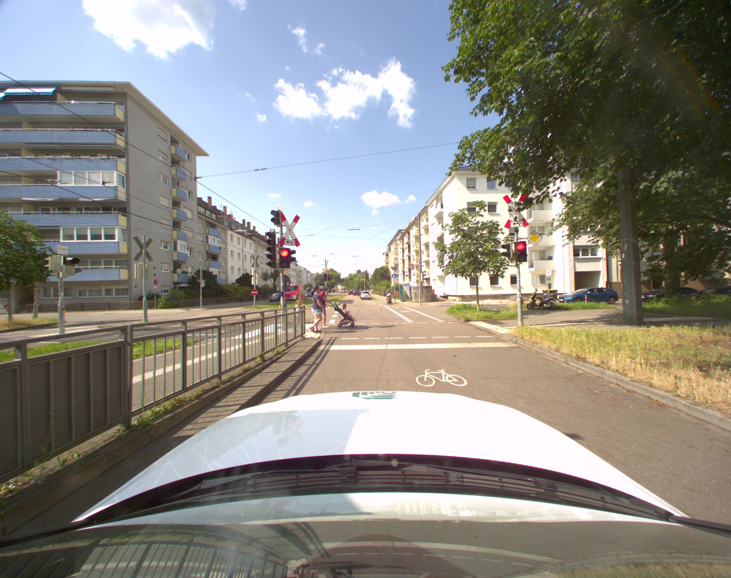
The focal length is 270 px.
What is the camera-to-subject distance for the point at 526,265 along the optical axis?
3138cm

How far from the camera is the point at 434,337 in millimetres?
8388

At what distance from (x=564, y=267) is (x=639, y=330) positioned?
1052 inches

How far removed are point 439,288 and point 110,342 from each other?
3641 centimetres

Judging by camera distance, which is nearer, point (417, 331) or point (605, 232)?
point (417, 331)

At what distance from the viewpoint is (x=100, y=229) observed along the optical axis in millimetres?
27207

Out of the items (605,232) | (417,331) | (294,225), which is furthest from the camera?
(605,232)

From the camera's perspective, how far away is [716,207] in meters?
10.2

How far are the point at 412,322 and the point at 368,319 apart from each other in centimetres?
268

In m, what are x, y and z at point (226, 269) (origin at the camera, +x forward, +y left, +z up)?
(52.29, 27.62, 3.37)

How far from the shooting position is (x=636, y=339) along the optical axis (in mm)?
5989

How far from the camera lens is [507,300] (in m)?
29.6

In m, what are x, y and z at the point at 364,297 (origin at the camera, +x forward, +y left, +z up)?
(46.71, 1.07, -1.72)

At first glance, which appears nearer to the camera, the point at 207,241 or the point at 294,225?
the point at 294,225

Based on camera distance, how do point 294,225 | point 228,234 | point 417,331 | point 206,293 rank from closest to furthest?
point 417,331
point 294,225
point 206,293
point 228,234

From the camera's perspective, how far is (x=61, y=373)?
530cm

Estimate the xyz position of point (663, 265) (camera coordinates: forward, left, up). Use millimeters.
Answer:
(11685, -12521, 922)

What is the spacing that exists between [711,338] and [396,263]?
70.1 meters

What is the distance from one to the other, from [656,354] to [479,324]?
6.09 metres

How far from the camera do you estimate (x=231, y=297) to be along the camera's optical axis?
4317cm

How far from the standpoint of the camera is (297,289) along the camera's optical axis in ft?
156

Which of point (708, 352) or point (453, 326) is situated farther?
point (453, 326)

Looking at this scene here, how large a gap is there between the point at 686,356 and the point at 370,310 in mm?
16899
